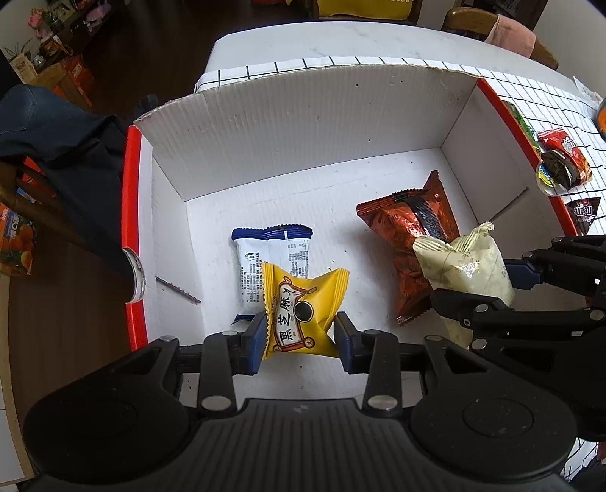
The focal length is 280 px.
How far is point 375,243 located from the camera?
235 mm

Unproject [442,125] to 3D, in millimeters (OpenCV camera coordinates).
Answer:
(137, -124, 232)

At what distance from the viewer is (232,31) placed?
149.8 centimetres

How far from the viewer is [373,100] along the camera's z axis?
0.194 m

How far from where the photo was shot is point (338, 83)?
0.571ft

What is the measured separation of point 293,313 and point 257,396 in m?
0.096

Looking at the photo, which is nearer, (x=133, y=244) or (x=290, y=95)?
(x=133, y=244)

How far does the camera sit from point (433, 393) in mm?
58

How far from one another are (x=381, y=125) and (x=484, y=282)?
15.6cm

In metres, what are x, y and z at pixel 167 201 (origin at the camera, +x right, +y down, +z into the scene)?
(-0.101, -0.039, 0.197)

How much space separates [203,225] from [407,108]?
0.668 ft

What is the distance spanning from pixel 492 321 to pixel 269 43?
43.9 cm

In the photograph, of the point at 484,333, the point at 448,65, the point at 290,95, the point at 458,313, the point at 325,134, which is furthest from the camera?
the point at 448,65

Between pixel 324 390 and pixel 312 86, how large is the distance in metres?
0.220

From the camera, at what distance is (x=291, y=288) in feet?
0.496

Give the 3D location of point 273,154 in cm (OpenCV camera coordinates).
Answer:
(-2.3, -8.2, 22.8)

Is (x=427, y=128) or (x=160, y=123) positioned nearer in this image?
(x=160, y=123)

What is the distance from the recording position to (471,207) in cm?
24.6

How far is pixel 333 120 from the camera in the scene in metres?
0.207

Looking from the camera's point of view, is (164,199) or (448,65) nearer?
(164,199)

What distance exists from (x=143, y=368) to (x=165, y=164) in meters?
0.168

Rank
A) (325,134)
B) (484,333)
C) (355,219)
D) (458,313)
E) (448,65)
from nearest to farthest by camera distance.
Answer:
(484,333)
(458,313)
(325,134)
(355,219)
(448,65)

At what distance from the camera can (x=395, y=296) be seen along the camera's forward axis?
22.1 cm
